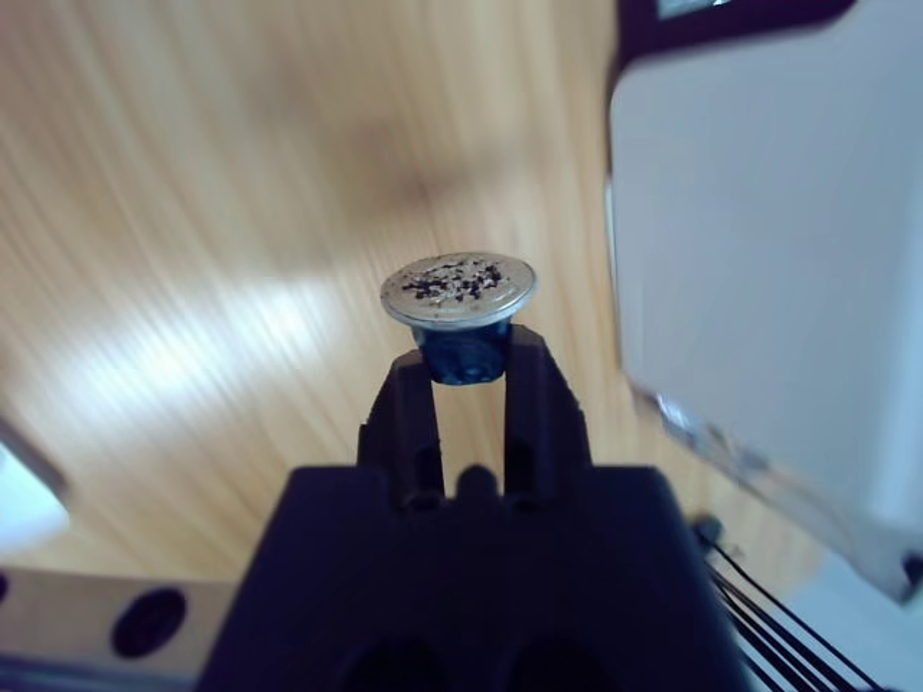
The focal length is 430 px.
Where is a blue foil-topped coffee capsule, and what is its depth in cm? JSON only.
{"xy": [459, 299], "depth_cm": 9.7}
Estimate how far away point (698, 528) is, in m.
0.42
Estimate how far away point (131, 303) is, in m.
0.15
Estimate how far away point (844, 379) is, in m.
0.15
